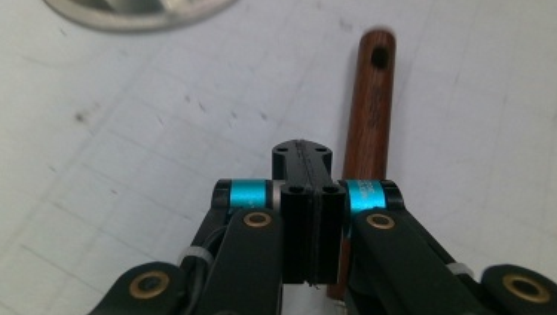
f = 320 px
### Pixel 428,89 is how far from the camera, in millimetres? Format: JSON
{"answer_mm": 164}

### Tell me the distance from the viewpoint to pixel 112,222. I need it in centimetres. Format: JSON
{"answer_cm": 13.2}

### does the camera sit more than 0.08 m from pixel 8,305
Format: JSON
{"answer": true}

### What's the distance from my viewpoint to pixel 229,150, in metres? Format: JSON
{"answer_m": 0.147}

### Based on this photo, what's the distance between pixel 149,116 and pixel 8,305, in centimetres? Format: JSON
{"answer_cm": 9.2}

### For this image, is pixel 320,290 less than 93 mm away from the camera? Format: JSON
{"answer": false}

